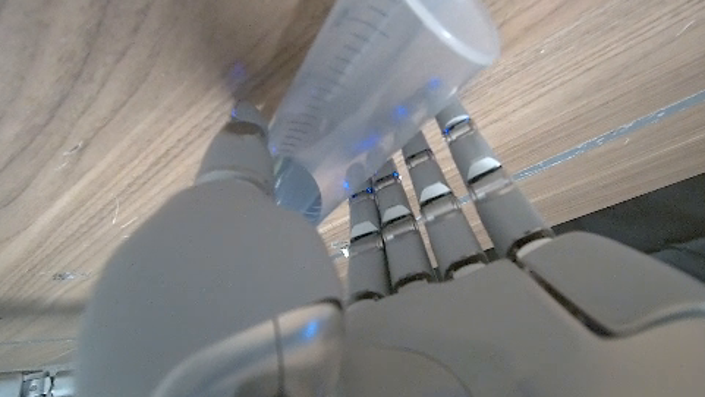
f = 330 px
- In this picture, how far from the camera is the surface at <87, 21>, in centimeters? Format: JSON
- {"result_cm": 11.0}
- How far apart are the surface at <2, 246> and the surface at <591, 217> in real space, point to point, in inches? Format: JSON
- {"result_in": 24.8}
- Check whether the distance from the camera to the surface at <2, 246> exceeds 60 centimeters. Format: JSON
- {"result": false}
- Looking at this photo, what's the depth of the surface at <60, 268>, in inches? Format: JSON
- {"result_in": 10.6}
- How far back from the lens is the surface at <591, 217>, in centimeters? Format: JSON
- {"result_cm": 46.6}
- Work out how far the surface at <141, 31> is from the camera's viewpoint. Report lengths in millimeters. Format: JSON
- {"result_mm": 116}
